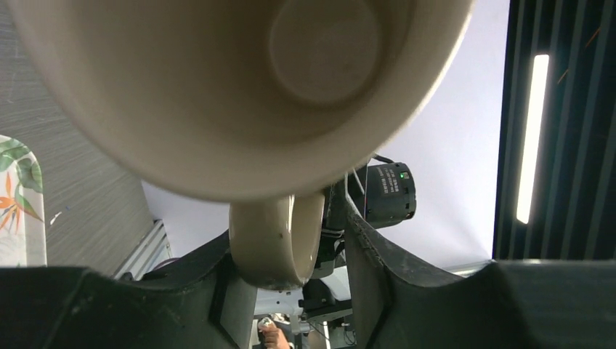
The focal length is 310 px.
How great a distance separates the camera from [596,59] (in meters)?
1.698

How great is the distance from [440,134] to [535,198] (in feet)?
6.392

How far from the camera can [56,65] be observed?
60mm

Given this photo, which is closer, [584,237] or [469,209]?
[469,209]

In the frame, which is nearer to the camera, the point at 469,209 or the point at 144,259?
the point at 144,259

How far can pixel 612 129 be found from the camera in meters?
1.722

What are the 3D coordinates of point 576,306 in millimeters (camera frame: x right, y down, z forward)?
(27, 13, 31)

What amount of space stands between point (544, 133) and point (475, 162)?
5.417 feet

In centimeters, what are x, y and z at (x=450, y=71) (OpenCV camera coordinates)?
(34.9, -25.6, 76.1)

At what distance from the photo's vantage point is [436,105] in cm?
78.4

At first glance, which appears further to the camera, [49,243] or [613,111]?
[613,111]

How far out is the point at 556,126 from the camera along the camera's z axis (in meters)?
2.020

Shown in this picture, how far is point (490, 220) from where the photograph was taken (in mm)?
906

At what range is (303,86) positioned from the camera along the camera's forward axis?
15.5cm

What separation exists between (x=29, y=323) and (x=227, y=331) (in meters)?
0.057

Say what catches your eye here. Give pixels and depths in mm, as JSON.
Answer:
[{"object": "handle", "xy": [277, 243], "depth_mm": 81}]

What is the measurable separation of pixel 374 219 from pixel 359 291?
19.0cm

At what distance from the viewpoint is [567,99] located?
1.867m
